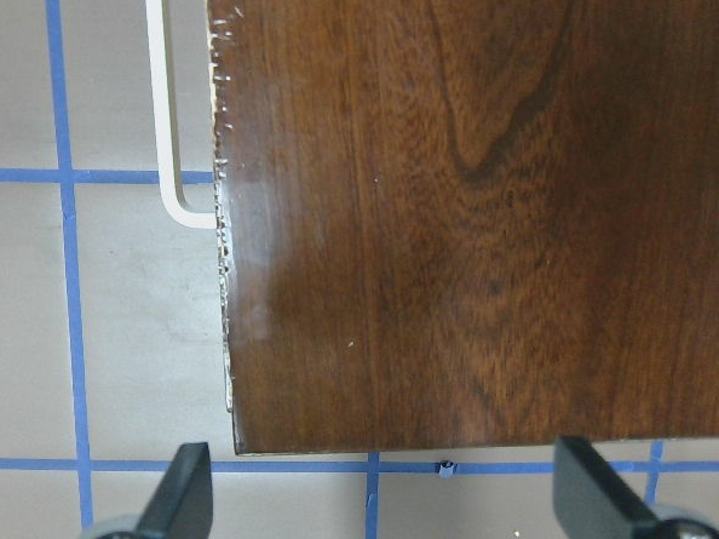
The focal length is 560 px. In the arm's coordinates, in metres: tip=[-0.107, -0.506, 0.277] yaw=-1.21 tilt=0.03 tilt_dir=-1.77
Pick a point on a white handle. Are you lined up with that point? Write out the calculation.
White handle: pixel (165, 103)
Spot straight below the gripper: (360, 362)
Error right in the image ≈ -0.090 m
Error up in the image ≈ 0.114 m
Image right, in the arm's axes = (cos(yaw), sin(yaw)) = (cos(-1.21), sin(-1.21)) = (0.353, -0.936)
Image up, in the arm's axes = (-sin(yaw), cos(yaw)) = (0.936, 0.353)
Move = error right × image right + error up × image up = -0.090 × (0.353, -0.936) + 0.114 × (0.936, 0.353) = (0.075, 0.124) m
Goal = tip + move = (-0.107, -0.506) + (0.075, 0.124) = (-0.032, -0.382) m
Distance to move = √(0.075² + 0.124²) = 0.145 m
Lined up (within 0.02 m)? 0.145 ≥ 0.02, so no
